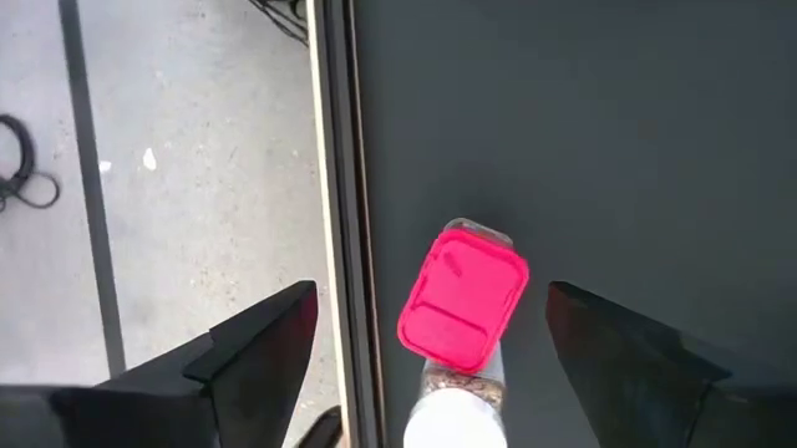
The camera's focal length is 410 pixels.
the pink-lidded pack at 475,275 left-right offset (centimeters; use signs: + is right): +2.4
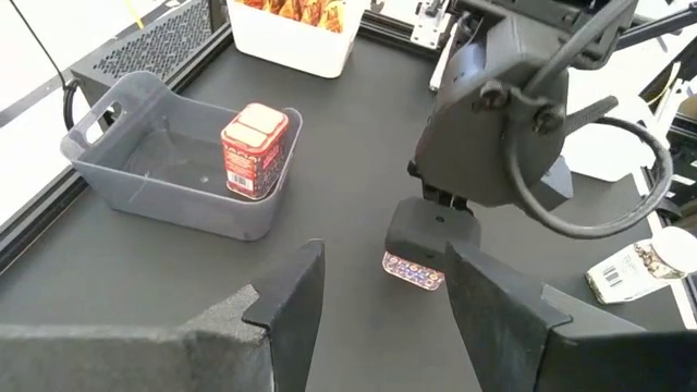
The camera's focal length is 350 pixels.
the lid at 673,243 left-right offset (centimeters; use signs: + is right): +30.9
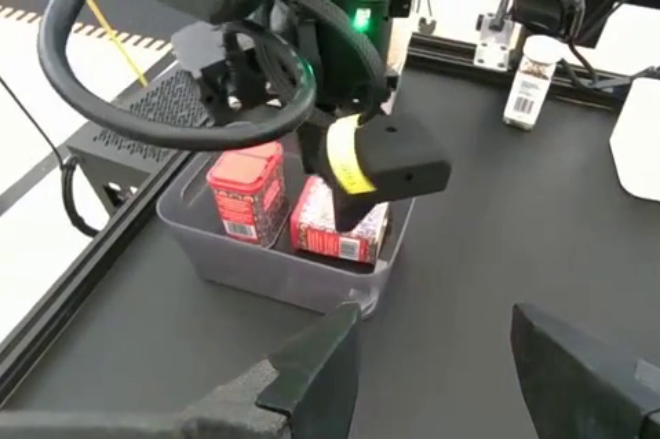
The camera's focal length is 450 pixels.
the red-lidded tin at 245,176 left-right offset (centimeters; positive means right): -13.6
